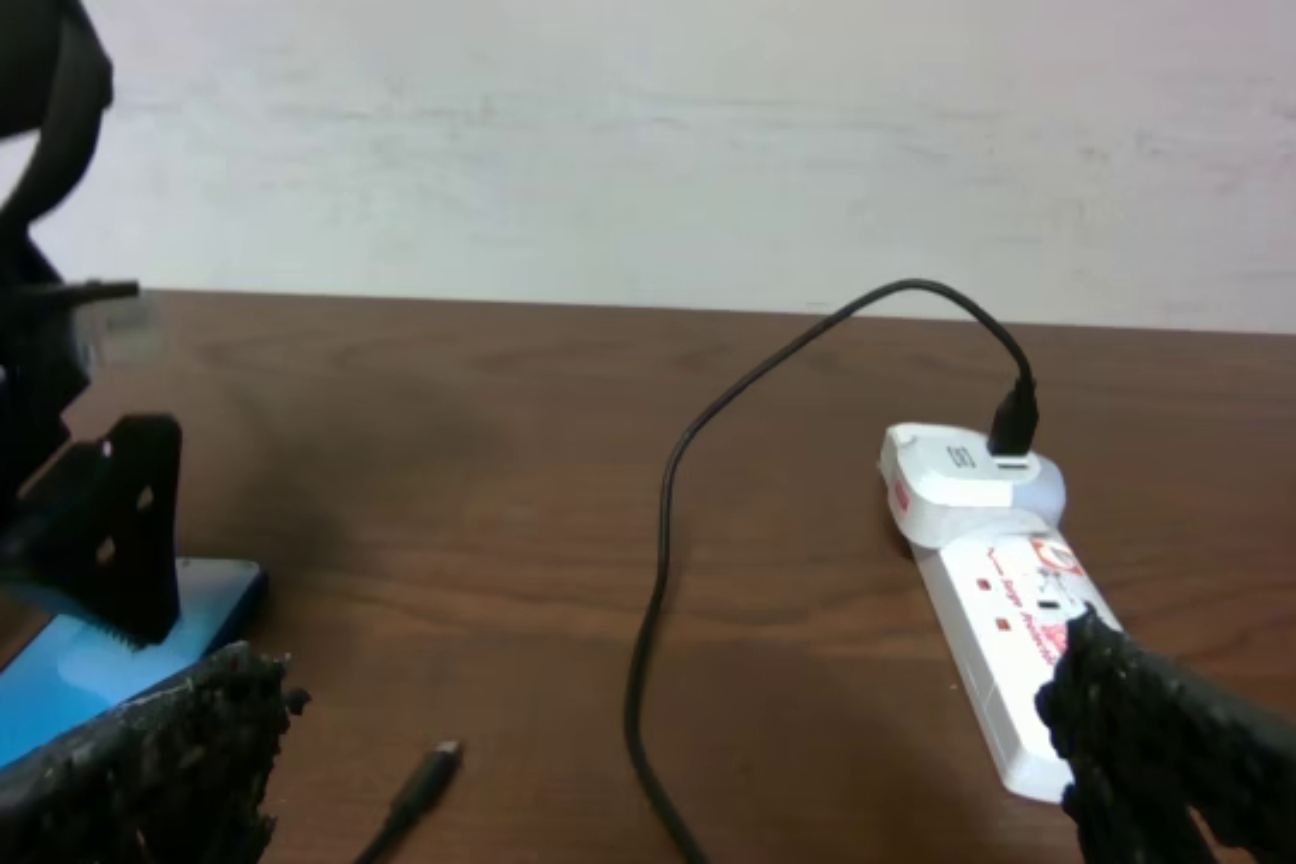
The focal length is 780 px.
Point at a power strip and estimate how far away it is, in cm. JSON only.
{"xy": [975, 502], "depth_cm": 32.6}
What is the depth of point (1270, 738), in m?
0.066
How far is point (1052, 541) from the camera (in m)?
0.326
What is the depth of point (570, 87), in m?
0.535
